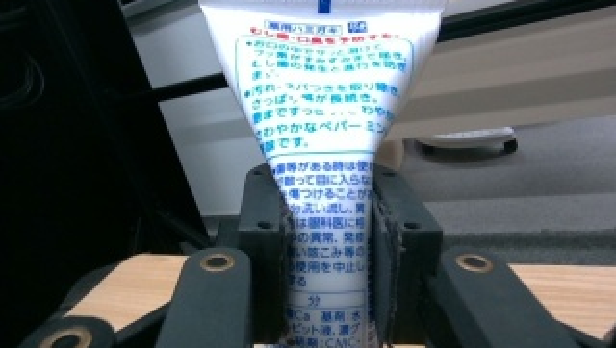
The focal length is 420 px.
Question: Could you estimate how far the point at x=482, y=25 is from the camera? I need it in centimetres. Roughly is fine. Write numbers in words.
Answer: Eighty-four centimetres.

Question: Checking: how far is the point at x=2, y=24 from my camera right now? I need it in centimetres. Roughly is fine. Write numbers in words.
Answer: One hundred fourteen centimetres.

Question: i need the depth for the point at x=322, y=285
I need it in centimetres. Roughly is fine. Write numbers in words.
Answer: Nine centimetres.

